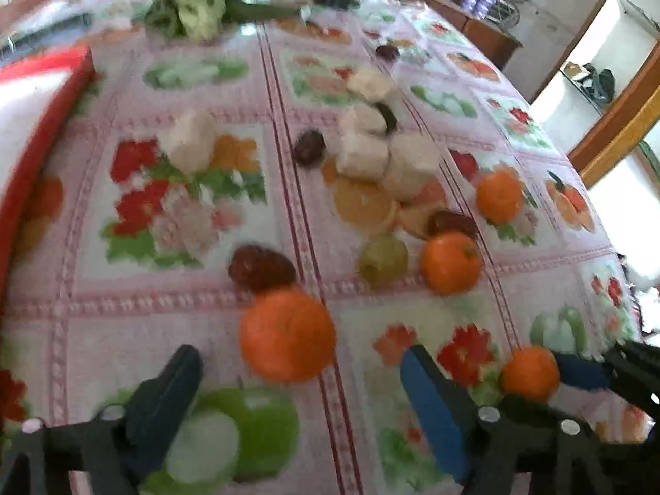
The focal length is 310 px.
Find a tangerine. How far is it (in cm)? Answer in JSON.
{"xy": [501, 189], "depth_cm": 17.3}
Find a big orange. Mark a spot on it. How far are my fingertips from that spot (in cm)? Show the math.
Where the fingertips would meet: pixel (300, 346), depth ≈ 13.1 cm
Big orange: pixel (286, 331), depth ≈ 10.1 cm
Forward = object depth − fingertip depth = 10.1 − 13.1 = -3.0 cm
Right of the fingertips ≈ -0.4 cm
Down from the fingertips ≈ -1.3 cm
Distance = √(forward² + right² + down²) = √((-3.0)² + (-0.4)² + (-1.3)²) = 3.3 cm
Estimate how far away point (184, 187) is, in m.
0.15
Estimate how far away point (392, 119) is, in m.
0.20
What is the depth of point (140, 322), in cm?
11.9
